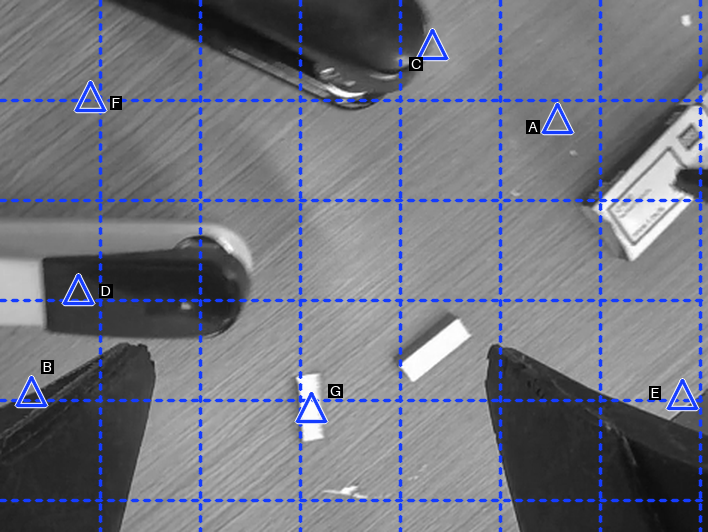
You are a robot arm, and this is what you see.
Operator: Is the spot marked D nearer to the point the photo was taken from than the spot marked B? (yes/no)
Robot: yes
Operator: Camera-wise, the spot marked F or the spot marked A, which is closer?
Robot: The spot marked F, I think.
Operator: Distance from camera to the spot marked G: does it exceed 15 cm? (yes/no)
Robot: yes
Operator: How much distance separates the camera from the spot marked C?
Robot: 24.9 cm, roughly.
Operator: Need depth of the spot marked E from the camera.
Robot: 33.6 cm or so.
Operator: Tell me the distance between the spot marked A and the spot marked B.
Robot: Best guess: 26.2 cm.
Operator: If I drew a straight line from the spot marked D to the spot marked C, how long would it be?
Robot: About 17.2 cm, straight-line.
